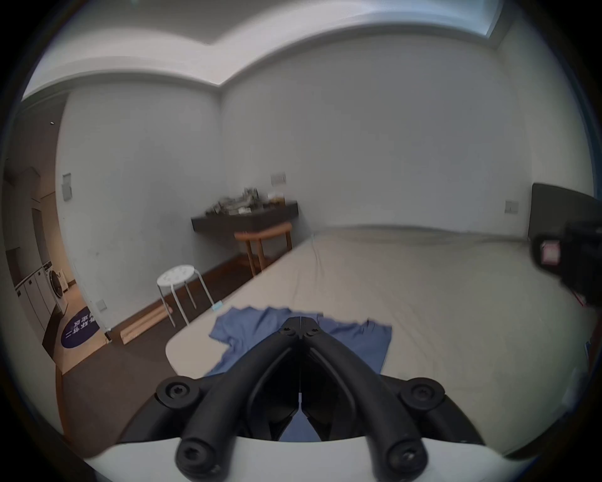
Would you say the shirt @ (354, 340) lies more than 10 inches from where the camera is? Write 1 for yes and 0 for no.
1
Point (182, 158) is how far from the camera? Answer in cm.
145.8 centimetres
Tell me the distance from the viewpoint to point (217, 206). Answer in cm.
155.2 centimetres
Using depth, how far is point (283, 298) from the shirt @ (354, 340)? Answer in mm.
333 millimetres
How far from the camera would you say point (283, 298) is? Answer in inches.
26.2 inches
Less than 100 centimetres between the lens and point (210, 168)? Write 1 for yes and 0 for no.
0
